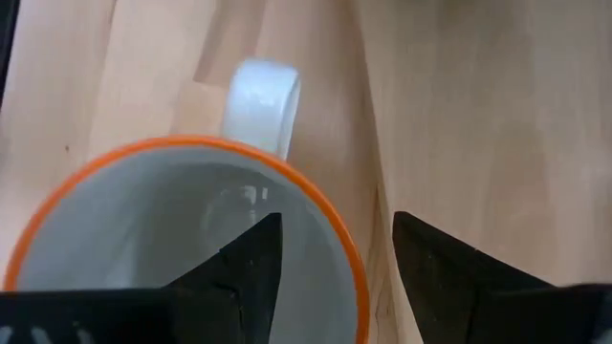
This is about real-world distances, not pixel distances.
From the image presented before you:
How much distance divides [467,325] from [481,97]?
101mm

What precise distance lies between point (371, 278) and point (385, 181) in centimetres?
7.5

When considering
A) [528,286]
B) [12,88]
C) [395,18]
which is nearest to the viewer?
[528,286]

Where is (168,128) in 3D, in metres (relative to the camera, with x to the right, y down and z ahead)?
(-0.080, -0.025, 0.175)

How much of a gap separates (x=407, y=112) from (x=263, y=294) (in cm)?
9.5

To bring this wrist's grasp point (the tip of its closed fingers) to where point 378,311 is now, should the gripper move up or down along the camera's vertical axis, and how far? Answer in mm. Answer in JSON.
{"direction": "down", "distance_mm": 62}

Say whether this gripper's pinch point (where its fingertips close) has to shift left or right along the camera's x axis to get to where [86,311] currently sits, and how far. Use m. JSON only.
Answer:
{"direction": "left", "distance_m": 0.036}

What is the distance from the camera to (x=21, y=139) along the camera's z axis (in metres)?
0.173

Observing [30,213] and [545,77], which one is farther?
[30,213]

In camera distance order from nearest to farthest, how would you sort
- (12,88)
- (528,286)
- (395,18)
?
(528,286)
(395,18)
(12,88)

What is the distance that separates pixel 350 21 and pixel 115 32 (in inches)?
5.22

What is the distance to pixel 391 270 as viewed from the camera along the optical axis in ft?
0.550

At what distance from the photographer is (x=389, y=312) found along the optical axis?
18.1 cm

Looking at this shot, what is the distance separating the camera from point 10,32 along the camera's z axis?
17.1 centimetres

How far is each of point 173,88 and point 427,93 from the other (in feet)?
0.442

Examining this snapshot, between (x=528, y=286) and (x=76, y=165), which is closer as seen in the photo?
(x=528, y=286)

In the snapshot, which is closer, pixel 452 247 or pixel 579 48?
pixel 452 247

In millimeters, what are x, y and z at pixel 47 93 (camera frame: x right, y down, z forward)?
(-148, -45, 173)

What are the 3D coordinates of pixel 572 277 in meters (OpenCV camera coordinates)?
(0.115, 0.046, 0.136)

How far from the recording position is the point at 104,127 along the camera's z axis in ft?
0.572

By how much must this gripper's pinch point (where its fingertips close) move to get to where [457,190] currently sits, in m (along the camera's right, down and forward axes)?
(0.053, -0.011, 0.025)

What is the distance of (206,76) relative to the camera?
6.89 inches

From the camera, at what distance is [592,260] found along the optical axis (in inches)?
5.35

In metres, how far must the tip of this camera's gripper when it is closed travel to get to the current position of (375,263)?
0.083

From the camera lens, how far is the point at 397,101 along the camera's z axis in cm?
13.2

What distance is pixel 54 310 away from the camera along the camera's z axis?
3.5 cm

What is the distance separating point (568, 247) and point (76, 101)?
0.259m
